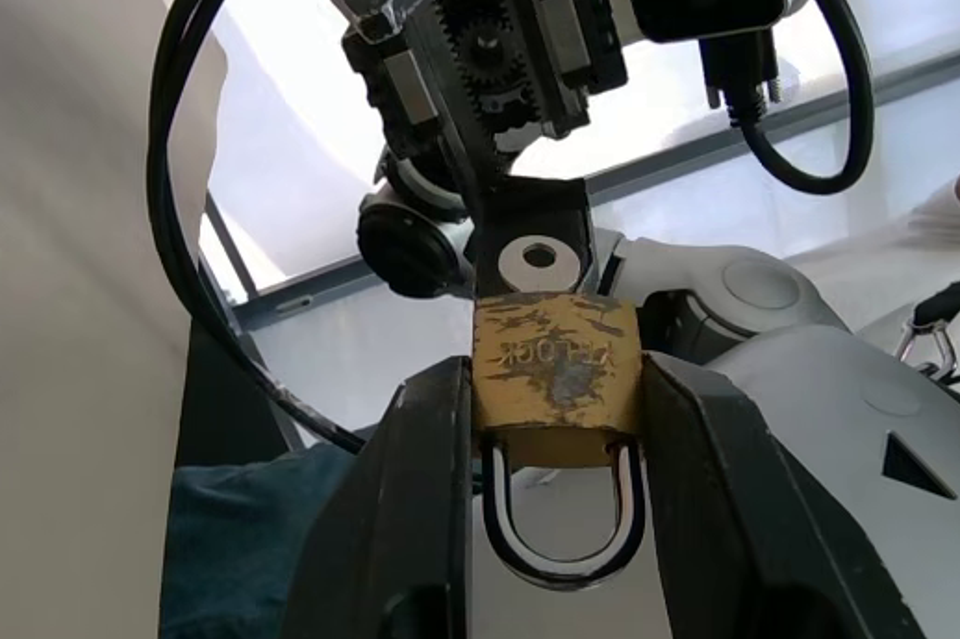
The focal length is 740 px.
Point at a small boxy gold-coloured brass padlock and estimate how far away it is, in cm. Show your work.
Position in the image: (558, 358)
Edge pixels: (556, 293), (556, 465)
Size in the image = 465 - 293 = 172 px
Actual size ≈ 2.4 cm
Distance = focal length · actual size / size in the image = 740 · 2.4 / 172 = 10.3 cm
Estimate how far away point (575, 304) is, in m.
0.101
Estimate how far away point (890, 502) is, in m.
0.229
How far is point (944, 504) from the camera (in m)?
0.227
